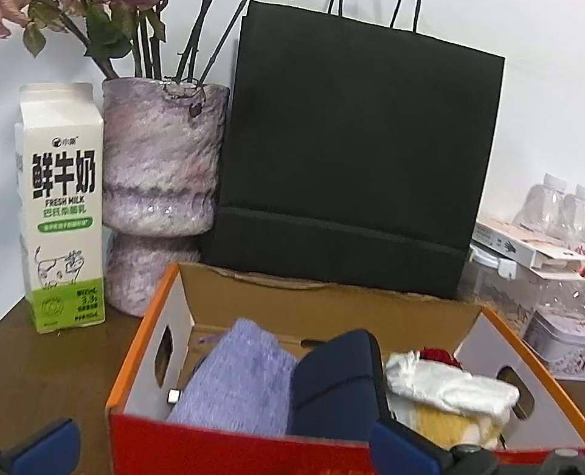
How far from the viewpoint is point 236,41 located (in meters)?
0.469

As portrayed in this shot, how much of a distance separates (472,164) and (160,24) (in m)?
0.302

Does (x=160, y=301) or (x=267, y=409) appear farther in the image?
(x=160, y=301)

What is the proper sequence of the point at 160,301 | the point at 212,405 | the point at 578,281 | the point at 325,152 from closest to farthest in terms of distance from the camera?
the point at 212,405 → the point at 160,301 → the point at 325,152 → the point at 578,281

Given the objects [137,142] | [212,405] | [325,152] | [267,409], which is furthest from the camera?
[325,152]

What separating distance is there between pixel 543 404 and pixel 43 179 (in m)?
0.454

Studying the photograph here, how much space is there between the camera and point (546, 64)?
49.7 cm

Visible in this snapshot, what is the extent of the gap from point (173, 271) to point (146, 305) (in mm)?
74

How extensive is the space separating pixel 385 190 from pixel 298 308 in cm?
14.0

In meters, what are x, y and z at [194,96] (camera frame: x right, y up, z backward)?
(-0.082, 0.125, -0.378)

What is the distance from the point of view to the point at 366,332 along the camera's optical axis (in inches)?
13.29

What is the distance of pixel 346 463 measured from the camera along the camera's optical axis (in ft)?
0.712

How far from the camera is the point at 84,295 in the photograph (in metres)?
0.393

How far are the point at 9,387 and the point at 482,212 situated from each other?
0.558m

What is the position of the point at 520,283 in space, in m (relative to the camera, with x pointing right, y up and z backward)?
(0.248, -0.040, -0.447)

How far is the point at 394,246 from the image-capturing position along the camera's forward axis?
433 millimetres

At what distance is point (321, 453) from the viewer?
0.213 metres

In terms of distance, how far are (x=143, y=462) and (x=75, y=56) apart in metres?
0.456

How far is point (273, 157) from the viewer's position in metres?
0.410

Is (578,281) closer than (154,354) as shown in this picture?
No

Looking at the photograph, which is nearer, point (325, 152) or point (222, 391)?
point (222, 391)

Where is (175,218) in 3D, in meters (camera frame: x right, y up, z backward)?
(-0.105, 0.018, -0.401)

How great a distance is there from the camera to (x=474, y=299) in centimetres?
45.4
